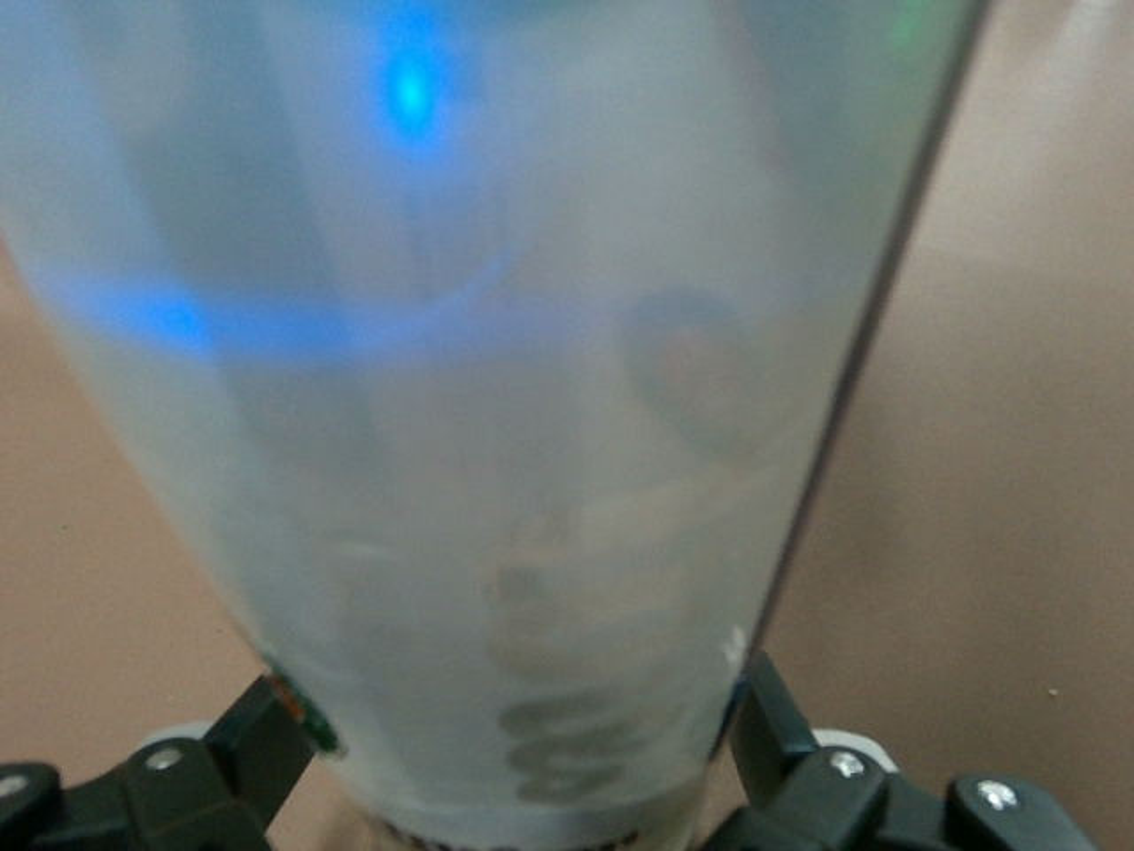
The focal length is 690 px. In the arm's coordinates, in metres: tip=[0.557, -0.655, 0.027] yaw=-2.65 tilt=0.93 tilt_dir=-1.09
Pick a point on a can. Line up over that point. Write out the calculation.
Can: pixel (512, 442)
Where the gripper would land: (529, 692)
Offset right in the image ≈ 0.000 m
Offset up in the image ≈ 0.009 m
Image right, in the arm's axes = (cos(yaw), sin(yaw)) = (cos(-2.65), sin(-2.65)) = (-0.882, -0.472)
Image up, in the arm's axes = (-sin(yaw), cos(yaw)) = (0.472, -0.882)
Move = offset right × image right + offset up × image up = 0.000 × (-0.882, -0.472) + 0.009 × (0.472, -0.882) = (0.004, -0.008) m
Goal = tip + move = (0.557, -0.655) + (0.004, -0.008) = (0.561, -0.663) m
Length of the move = √(0.004² + (-0.008)²) = 0.009 m
Lined up before moving (within 0.02 m)? 0.009 < 0.02, so yes
